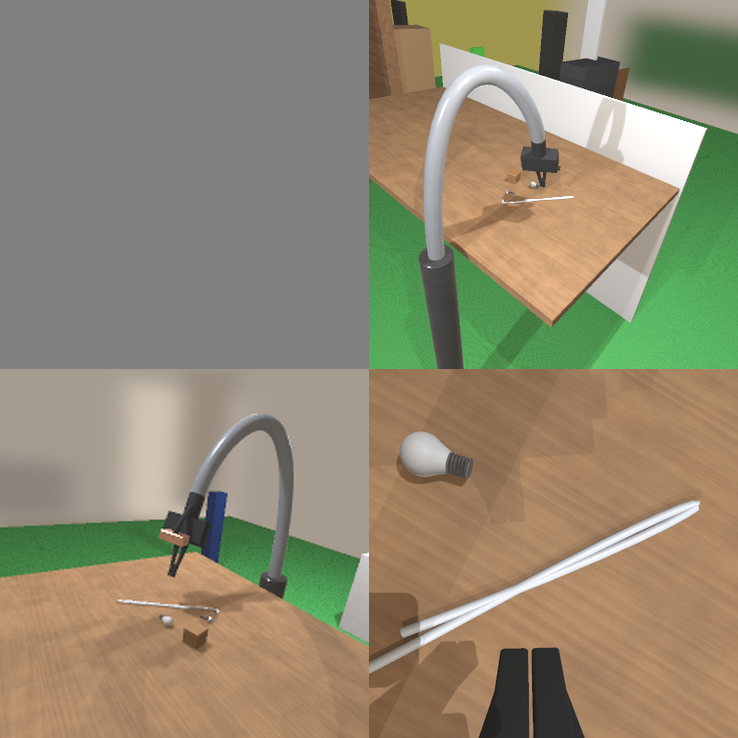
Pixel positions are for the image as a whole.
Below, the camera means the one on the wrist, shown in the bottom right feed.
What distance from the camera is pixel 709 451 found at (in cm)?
20.9

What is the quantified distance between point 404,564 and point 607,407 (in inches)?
6.14

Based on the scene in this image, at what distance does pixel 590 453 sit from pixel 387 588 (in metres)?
0.14

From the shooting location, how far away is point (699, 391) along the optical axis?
21.3cm

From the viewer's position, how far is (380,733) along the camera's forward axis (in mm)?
156

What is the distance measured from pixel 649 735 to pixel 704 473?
161mm

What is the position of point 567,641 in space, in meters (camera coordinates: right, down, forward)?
(0.008, 0.050, 0.178)

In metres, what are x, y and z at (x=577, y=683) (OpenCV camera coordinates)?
(0.013, 0.073, 0.177)

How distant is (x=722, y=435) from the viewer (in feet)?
0.69

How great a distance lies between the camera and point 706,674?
19.0cm

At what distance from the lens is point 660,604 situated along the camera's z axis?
190 mm

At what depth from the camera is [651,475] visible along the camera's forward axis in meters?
0.20

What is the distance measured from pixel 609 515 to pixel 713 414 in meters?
0.10

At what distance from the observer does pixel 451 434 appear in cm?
18.2

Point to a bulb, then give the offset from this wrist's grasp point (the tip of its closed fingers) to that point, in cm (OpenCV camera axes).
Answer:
[432,457], offset (-5.5, -8.5, 6.1)
